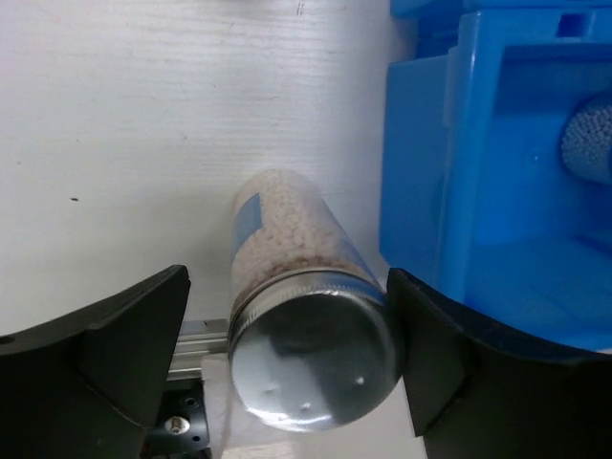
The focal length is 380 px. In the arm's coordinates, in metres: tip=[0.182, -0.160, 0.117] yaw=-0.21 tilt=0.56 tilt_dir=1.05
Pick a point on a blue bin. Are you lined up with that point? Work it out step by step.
Blue bin: pixel (488, 219)
Going straight down, the gripper lands at: (285, 275)
Gap right in the picture ≈ 0.166 m
Gap up in the picture ≈ -0.020 m (as if seen from straight overhead; perspective puts the point's pixel above the landing spot)
Picture right, in the arm's axes = (cos(yaw), sin(yaw)) = (cos(-0.21), sin(-0.21)) = (0.978, -0.208)
Picture up, in the arm's axes = (-sin(yaw), cos(yaw)) = (0.208, 0.978)
Move = gap right * picture right + gap up * picture up = 0.166 * (0.978, -0.208) + (-0.020) * (0.208, 0.978) = (0.158, -0.054) m
Goal = tip + move = (0.182, -0.160) + (0.158, -0.054) = (0.340, -0.214) m
Length of the move = sqrt(0.158^2 + (-0.054)^2) = 0.167 m
Lined up (within 0.02 m)? 0.167 >= 0.02, so no
